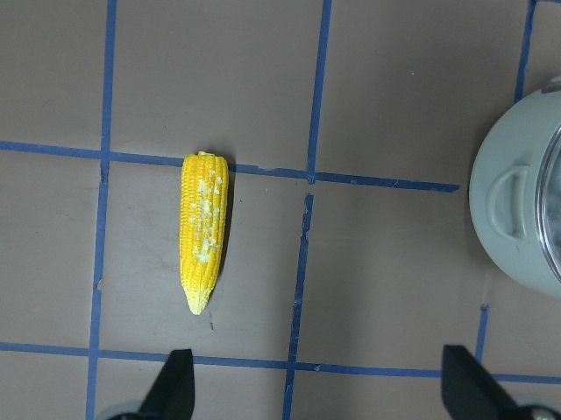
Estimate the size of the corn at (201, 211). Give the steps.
Real span ≈ 18.9 cm
Edges: (195, 314), (206, 153)
Span in the image = √((206 - 195)² + (314 - 153)²) = 161 px
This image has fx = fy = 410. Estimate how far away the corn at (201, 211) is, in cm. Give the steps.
Distance from the camera = focal length × real span / span in the image = 410 × 18.9 / 161 = 48.1 cm
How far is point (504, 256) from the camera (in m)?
0.440
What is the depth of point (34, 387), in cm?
48.9
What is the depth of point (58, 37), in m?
0.446
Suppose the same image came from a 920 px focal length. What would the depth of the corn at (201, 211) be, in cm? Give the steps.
Distance from the camera = focal length × real span / span in the image = 920 × 18.9 / 161 = 108.0 cm
